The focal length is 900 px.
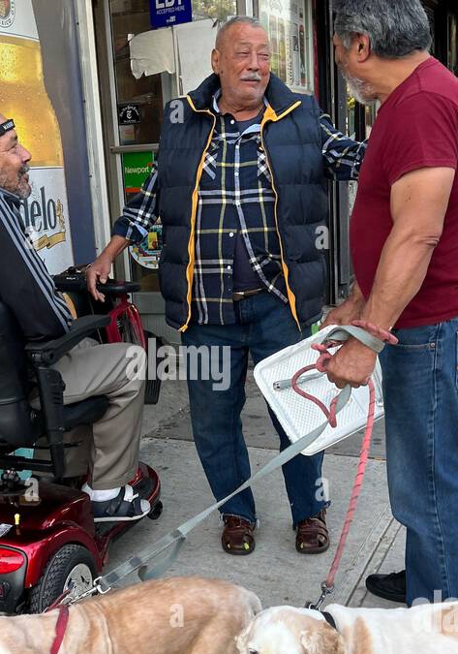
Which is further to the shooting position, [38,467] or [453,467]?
[38,467]

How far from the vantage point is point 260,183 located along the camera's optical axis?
3.80 meters

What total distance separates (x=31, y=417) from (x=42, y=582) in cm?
58

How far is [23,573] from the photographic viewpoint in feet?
9.80

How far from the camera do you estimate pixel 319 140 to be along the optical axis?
12.6 feet

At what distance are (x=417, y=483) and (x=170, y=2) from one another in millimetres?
4676

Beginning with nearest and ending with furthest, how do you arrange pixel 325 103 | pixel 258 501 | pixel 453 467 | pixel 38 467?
pixel 453 467 → pixel 38 467 → pixel 258 501 → pixel 325 103

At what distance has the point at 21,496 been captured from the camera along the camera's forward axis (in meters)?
3.35

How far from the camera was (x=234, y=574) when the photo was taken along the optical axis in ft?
12.3

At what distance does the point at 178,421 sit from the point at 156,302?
5.24 feet

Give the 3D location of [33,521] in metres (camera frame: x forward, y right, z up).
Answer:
(3.19, -0.71, -0.71)

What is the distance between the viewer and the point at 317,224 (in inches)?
153

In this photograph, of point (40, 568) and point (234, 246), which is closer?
point (40, 568)

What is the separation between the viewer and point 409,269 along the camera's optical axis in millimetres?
2555

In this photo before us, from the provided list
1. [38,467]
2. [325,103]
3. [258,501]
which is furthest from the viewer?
[325,103]

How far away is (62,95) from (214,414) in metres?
2.25

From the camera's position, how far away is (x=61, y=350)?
3051 mm

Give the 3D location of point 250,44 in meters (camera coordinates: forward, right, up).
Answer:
(3.67, 0.08, 1.10)

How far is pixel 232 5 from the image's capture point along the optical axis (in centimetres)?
638

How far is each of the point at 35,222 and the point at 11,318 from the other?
1.98 meters

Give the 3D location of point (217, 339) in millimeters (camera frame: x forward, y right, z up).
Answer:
(3942, -53, -58)

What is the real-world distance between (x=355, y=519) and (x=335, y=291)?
16.5ft
